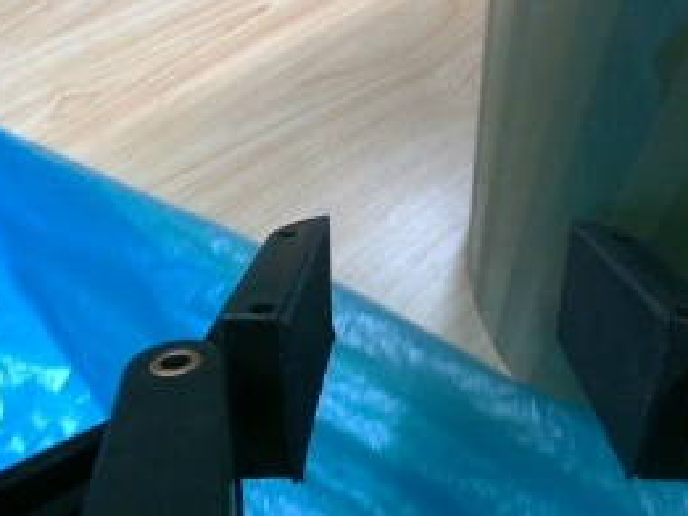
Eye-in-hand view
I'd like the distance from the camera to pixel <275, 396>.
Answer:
approximately 78 mm
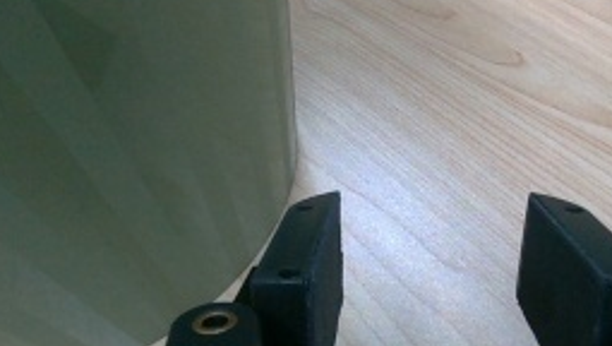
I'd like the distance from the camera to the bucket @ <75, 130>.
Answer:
approximately 98 mm
